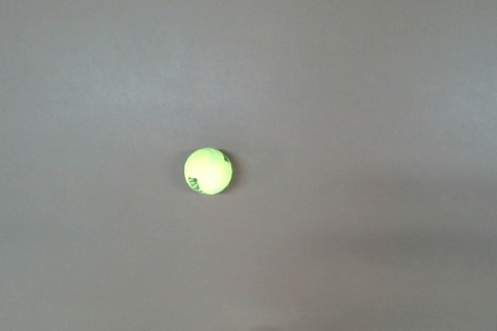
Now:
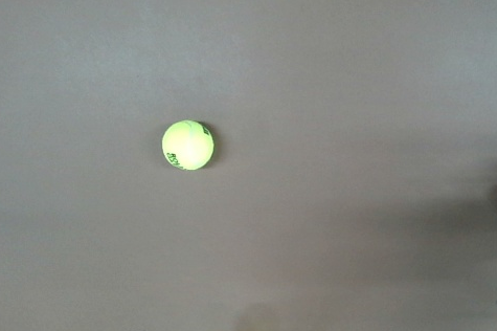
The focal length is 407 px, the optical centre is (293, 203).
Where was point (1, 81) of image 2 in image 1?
[36, 104]
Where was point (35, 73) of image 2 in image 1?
[68, 98]
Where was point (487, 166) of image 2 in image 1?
[487, 202]
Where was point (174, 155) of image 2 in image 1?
[195, 180]
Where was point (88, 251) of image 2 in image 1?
[103, 269]
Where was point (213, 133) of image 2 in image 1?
[233, 161]
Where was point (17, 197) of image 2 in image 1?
[39, 213]
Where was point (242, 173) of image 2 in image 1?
[257, 199]
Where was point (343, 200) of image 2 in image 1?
[352, 229]
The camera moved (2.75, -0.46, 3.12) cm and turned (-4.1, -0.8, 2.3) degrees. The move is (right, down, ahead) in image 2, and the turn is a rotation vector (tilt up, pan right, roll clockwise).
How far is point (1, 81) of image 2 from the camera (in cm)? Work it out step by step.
Same point in image 1: (36, 104)
Lens distortion: small
With the camera's turn undone = (36, 104) rotated by (4.1, 0.8, -2.3) degrees = (35, 84)
Disparity in x = 35 - 1 = 34 px
Pixels from centre = 35 - 293 = -258 px
Depth = (focal length * move right - pixels from centre * move ahead) / disparity = (407 * 2.75 - (-258) * 3.12) / 34 = (1119.25 - (-804.96)) / 34 = 1924.21 / 34 = 56.6 cm
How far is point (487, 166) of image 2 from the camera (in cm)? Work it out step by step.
Same point in image 1: (487, 202)
Lens distortion: small
With the camera's turn undone = (487, 202) rotated by (4.1, 0.8, -2.3) degrees = (494, 165)
Disparity in x = 494 - 487 = 7 px, too small to triangulate
Depth ≈ 60.6 cm
